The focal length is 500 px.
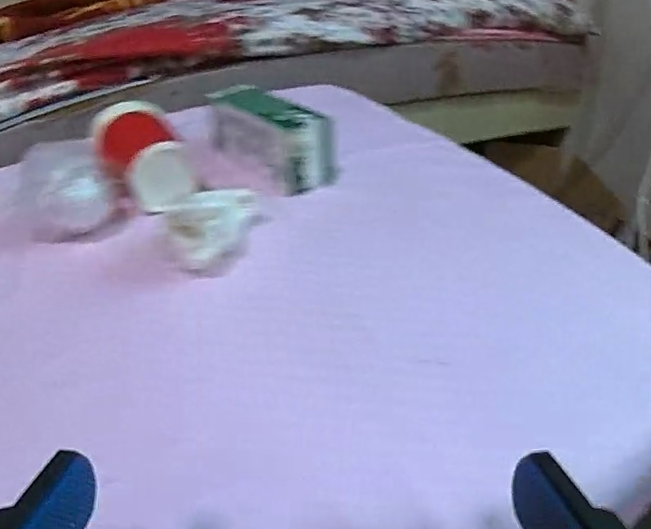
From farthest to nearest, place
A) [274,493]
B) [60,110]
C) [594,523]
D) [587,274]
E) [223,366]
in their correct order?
[60,110], [587,274], [223,366], [274,493], [594,523]

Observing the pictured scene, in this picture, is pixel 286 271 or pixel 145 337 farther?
pixel 286 271

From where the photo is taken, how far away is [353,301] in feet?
0.854

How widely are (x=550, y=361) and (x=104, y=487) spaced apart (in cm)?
20.8

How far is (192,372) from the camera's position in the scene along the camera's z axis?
22.3 cm

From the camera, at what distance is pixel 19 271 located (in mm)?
301

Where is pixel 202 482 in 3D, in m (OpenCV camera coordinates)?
(-0.047, 0.084, 0.176)

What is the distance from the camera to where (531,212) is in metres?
0.331

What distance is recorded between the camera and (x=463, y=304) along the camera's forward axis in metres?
0.255

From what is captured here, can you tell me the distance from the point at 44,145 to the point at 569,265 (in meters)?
0.365

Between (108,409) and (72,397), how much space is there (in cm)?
2.3

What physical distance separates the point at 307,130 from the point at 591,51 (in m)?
0.942

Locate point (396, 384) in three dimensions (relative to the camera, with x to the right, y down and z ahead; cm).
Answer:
(3.1, 5.2, 21.4)

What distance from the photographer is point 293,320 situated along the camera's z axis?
0.250 metres

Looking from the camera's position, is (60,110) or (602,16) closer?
(60,110)

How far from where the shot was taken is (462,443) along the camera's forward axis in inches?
7.36

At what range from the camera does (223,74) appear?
60.9 cm

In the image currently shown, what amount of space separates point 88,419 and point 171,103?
1.605 feet

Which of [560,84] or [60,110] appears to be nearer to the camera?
[60,110]

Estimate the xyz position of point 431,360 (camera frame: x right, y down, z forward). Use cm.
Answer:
(5.0, 4.4, 22.4)

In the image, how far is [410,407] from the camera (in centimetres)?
20.3

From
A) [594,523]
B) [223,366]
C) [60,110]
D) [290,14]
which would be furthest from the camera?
[290,14]

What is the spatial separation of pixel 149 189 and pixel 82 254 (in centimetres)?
6.6
